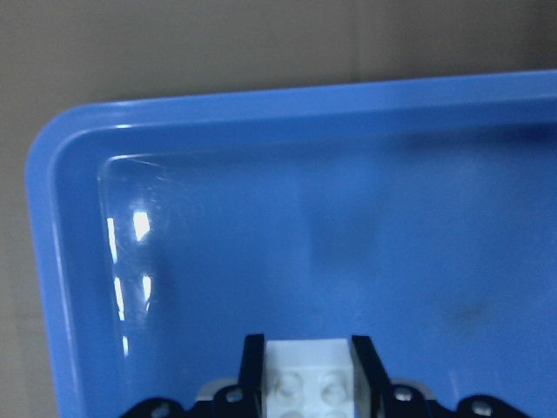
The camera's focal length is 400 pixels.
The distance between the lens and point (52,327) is 0.220 m.
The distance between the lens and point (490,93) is 0.210 m.
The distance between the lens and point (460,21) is 0.226 m.
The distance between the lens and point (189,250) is 0.241 m.
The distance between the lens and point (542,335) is 0.251 m.
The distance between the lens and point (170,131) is 0.216 m.
